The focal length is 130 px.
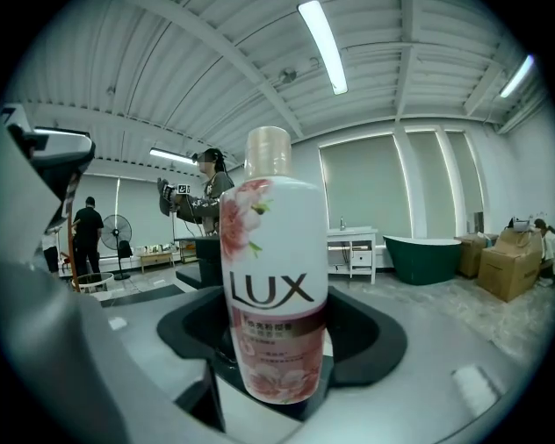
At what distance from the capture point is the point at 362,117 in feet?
5.95

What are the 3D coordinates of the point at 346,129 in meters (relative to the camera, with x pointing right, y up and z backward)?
(1.424, 1.902, -2.227)

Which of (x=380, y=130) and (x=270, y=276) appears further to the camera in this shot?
(x=380, y=130)

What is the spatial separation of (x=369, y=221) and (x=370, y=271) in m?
0.98

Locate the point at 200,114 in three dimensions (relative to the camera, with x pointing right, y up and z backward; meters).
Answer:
(-1.290, 1.819, -1.676)

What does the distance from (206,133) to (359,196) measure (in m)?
3.25

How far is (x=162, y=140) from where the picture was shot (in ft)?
6.15

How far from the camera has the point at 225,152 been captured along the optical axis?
2.98 metres

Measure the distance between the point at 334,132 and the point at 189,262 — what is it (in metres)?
5.16

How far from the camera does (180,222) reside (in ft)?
12.46

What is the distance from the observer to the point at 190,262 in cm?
358.8

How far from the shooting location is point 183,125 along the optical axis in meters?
1.80

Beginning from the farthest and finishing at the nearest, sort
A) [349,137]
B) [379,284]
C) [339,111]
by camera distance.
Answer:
1. [349,137]
2. [339,111]
3. [379,284]

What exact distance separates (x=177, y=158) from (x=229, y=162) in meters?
1.28

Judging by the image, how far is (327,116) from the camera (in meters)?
2.01

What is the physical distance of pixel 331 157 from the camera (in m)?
2.46

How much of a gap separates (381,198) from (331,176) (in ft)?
3.42

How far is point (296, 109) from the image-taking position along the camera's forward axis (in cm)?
185.9

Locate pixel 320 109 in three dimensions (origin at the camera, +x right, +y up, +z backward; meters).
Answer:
(0.751, 1.969, -1.846)

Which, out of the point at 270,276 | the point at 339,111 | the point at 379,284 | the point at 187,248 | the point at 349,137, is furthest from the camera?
the point at 187,248

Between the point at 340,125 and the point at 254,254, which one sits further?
the point at 340,125

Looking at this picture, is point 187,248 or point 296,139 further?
point 187,248

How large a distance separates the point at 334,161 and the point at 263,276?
9.600ft
